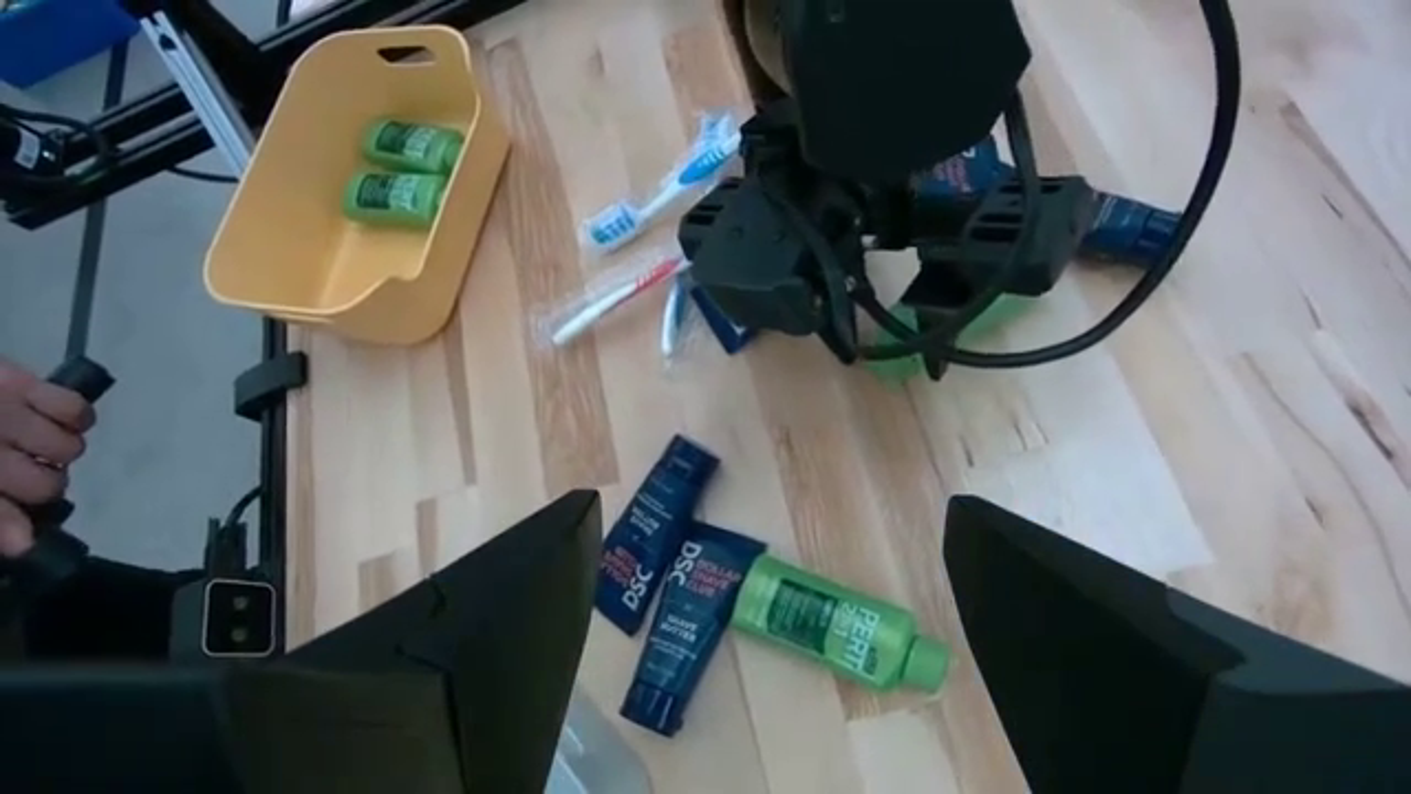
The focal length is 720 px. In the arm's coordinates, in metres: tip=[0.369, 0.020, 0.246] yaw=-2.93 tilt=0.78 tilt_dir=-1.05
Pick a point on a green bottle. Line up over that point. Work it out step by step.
Green bottle: pixel (854, 631)
Where the gripper would land: (884, 627)
Gap right in the picture ≈ -0.013 m
Gap up in the picture ≈ -0.002 m
Picture right, in the arm's axes = (cos(yaw), sin(yaw)) = (cos(-2.93), sin(-2.93)) = (-0.978, -0.210)
Picture up, in the arm's axes = (-sin(yaw), cos(yaw)) = (0.210, -0.978)
Move = gap right × picture right + gap up × picture up = -0.013 × (-0.978, -0.210) + (-0.002) × (0.210, -0.978) = (0.012, 0.005) m
New position = tip + move = (0.369, 0.020) + (0.012, 0.005) = (0.381, 0.025) m
Length of the move = √(0.012² + 0.005²) = 0.013 m
Lined up before the move (within 0.02 m)? 0.013 < 0.02, so yes
